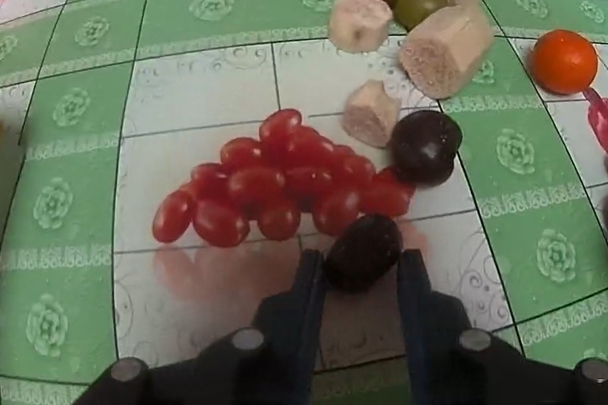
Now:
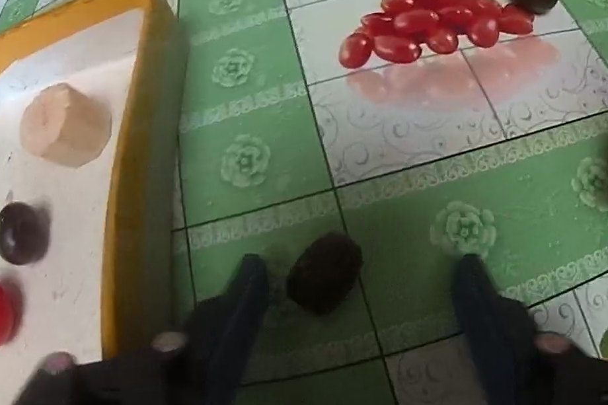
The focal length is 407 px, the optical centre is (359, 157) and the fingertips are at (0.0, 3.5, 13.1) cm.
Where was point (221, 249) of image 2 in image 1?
out of view
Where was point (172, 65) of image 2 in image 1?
out of view
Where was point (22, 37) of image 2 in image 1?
out of view
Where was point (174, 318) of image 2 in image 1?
out of view
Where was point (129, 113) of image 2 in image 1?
out of view
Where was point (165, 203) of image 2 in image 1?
out of view
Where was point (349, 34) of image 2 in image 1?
[173, 191]
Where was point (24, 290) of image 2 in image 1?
out of view
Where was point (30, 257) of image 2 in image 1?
out of view
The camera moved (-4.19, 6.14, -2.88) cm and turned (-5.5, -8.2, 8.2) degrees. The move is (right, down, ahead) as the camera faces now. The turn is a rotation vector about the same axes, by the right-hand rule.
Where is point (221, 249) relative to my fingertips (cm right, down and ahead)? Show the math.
Match in image 1: out of view, so can't triangulate
Estimated depth ≈ 13.6 cm
Right of the camera ≈ -4.9 cm
Down from the camera ≈ 3.3 cm
Offset = (right, down, depth) - fingertips = (-4.9, 3.3, 13.6) - (0.0, 3.5, 13.1) = (-4.9, -0.2, 0.5) cm
Is that point where the fingertips would close? maybe
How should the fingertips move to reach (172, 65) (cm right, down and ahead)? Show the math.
Match in image 1: out of view, so can't triangulate
Estimated depth ≈ 15.5 cm
Right of the camera ≈ -7.9 cm
Down from the camera ≈ -3.9 cm
Offset = (right, down, depth) - fingertips = (-7.9, -3.9, 15.5) - (0.0, 3.5, 13.1) = (-7.9, -7.4, 2.4) cm
Is that point where the fingertips would close? no
